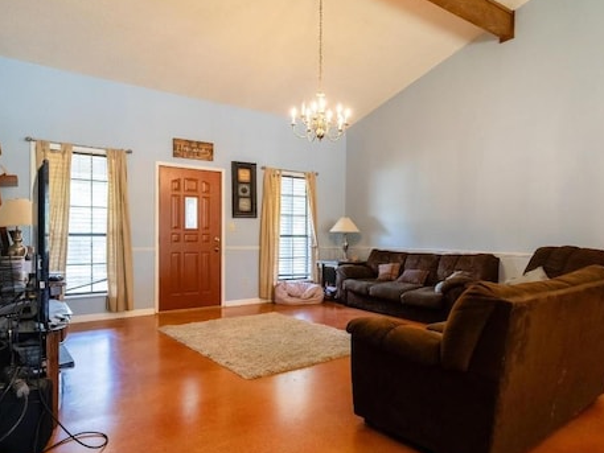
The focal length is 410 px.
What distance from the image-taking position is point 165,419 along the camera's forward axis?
258 cm

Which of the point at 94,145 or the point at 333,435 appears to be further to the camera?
the point at 94,145

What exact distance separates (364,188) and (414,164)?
3.78 ft

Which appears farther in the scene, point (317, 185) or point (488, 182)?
point (317, 185)

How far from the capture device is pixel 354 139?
7616 mm

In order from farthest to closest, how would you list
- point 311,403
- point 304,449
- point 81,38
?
point 81,38 → point 311,403 → point 304,449

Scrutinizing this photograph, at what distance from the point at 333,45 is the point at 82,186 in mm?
3697

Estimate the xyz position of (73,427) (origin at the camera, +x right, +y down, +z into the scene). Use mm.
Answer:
(-1377, 1214, 2494)

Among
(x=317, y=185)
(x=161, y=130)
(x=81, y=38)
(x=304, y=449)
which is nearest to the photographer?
(x=304, y=449)

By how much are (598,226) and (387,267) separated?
2.77m

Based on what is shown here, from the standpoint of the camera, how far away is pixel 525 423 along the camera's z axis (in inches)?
80.0

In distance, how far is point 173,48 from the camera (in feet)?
16.6

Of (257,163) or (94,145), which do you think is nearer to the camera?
(94,145)

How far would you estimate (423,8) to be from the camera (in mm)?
5068

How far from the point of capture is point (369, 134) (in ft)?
24.0

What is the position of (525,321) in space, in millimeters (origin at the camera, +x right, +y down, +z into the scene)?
(1022, 436, 1846)

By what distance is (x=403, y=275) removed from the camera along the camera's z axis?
600 cm

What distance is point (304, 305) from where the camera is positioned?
649 cm

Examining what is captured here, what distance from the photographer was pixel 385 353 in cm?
227

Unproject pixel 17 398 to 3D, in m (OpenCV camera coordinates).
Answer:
(-1.49, 0.91, 2.19)

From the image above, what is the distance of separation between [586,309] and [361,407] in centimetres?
142

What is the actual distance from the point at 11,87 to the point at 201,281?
3.31 meters

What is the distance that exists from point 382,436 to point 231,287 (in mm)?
4482
